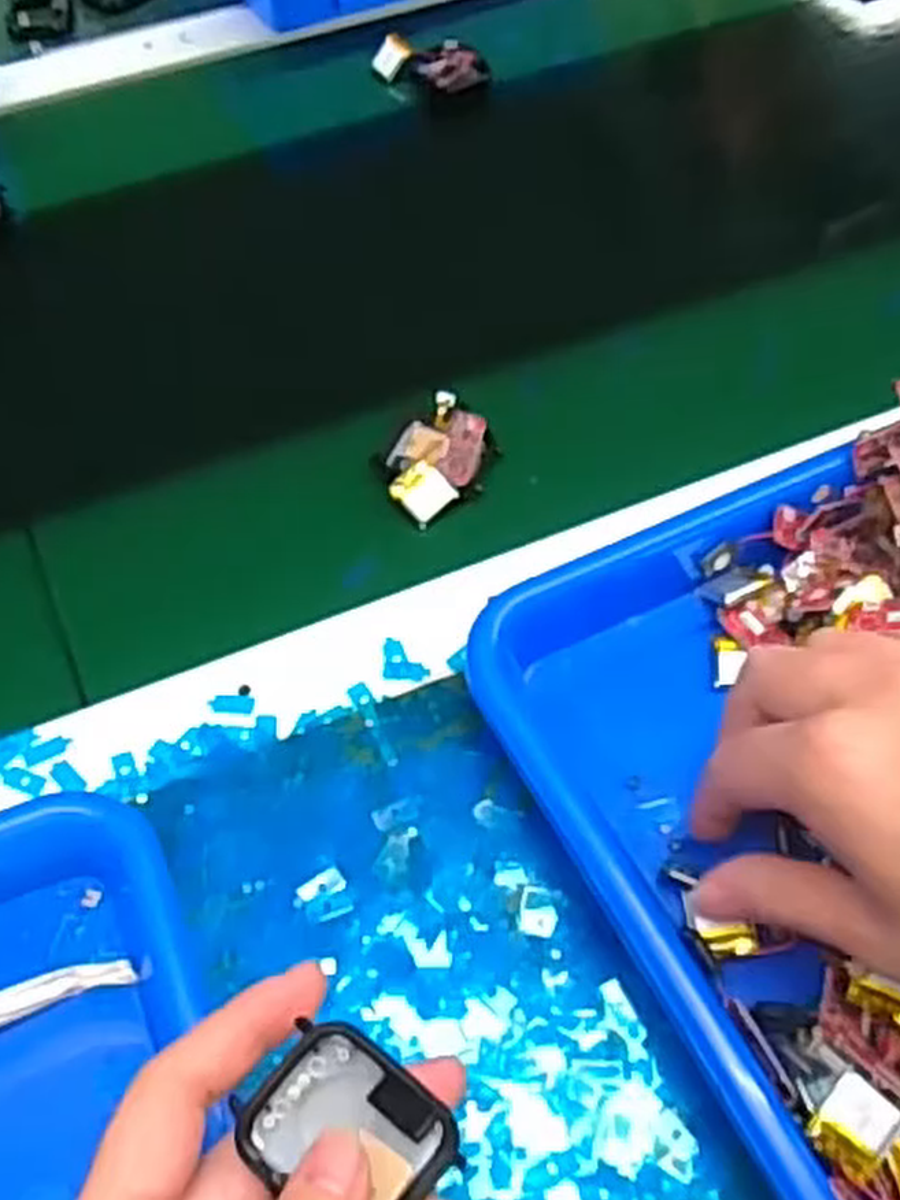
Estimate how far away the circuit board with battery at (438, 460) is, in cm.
44.6
